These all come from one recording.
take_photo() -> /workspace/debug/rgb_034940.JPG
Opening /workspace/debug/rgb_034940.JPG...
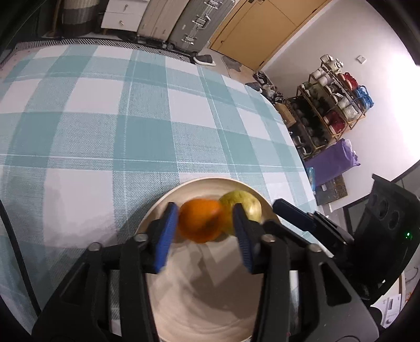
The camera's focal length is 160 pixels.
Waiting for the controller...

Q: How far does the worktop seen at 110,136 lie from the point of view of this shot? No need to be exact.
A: approximately 6 inches
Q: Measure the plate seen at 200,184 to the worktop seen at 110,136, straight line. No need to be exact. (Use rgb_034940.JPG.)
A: approximately 4 inches
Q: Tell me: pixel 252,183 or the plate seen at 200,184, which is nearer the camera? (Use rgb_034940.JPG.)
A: the plate seen at 200,184
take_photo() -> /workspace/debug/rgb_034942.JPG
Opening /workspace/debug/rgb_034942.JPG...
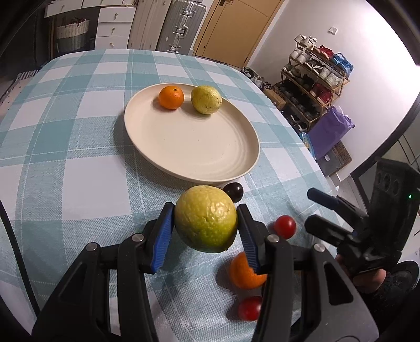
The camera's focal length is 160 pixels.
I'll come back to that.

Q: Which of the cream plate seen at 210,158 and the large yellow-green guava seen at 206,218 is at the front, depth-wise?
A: the large yellow-green guava
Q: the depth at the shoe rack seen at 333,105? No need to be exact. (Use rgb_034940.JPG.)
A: approximately 44 inches
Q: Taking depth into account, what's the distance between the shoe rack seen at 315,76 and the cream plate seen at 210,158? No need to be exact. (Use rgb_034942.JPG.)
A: approximately 68 inches
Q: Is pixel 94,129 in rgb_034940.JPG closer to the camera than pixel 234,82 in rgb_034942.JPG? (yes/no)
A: yes
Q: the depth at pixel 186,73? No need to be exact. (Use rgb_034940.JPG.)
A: approximately 11 inches
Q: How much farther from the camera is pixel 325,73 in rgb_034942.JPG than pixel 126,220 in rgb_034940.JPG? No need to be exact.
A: 35 inches
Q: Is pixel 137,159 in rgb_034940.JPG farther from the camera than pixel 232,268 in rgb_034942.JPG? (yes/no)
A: yes
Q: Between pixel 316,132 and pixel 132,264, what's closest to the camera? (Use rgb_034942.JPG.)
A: pixel 132,264
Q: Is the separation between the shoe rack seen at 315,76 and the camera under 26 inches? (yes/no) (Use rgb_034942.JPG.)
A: no
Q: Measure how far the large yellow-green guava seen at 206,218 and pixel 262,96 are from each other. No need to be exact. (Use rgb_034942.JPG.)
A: approximately 18 inches
